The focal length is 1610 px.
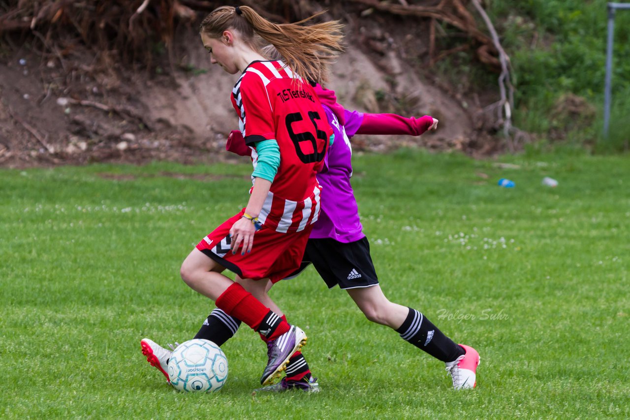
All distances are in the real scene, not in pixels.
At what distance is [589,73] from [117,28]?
13426mm

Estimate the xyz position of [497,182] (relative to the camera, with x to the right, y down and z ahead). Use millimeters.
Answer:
(3349, -497, 29547)

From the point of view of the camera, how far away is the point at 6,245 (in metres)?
16.6

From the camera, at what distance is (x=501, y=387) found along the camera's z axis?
9.12 metres

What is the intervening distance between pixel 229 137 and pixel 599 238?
1156 cm

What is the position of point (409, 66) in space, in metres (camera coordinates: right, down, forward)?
(2.36, -3.60, 40.25)

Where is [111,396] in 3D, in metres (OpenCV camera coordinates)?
(-1.03, 0.94, 8.14)

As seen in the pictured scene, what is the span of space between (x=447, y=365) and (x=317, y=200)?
5.02 feet

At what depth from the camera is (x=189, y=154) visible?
1286 inches

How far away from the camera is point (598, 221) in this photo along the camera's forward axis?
2189 centimetres

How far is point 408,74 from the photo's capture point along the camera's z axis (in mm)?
39750

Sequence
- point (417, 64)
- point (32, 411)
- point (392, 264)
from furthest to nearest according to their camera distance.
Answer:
point (417, 64) > point (392, 264) > point (32, 411)

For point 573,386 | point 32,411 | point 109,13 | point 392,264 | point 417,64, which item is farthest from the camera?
point 417,64

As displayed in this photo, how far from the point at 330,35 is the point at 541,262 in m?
8.39

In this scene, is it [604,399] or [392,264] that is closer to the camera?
[604,399]

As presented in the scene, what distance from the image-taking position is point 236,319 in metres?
9.16

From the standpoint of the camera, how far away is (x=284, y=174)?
807 centimetres

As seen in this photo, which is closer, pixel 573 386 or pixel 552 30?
pixel 573 386

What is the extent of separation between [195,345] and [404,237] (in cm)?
1061

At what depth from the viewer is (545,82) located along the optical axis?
4066cm

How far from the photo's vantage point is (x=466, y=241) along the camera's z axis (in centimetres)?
1884

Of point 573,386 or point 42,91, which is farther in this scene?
point 42,91

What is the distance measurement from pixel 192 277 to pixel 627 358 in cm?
346
